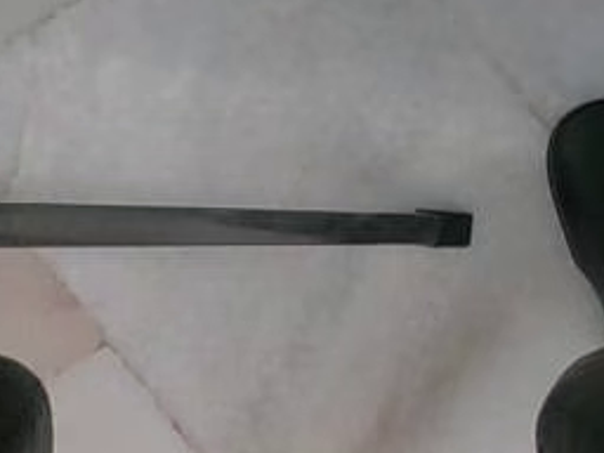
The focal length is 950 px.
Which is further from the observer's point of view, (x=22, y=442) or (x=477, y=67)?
(x=477, y=67)

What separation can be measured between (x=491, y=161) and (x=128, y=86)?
0.243 metres

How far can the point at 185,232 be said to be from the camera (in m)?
0.462

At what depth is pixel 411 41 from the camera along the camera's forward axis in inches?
24.14

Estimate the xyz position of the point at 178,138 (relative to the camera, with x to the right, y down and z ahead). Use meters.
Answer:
(-0.084, -0.058, 0.637)

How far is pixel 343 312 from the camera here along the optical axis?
24.66 inches

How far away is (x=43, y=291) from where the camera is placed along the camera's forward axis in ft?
2.152

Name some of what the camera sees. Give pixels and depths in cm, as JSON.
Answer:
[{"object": "thin dark metal bar", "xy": [180, 222], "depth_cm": 46.1}]

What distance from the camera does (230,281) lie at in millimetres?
637

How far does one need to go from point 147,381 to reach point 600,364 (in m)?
0.575

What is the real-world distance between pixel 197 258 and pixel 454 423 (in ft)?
0.671

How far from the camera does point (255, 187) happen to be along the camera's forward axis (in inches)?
24.83

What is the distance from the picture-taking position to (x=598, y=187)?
56.9cm

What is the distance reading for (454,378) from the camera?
2.026 feet

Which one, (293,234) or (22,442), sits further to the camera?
(293,234)

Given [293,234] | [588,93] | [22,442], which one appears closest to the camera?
[22,442]

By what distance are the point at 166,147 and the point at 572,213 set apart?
263 mm

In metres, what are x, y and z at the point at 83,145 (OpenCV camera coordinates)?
(-0.150, -0.055, 0.646)
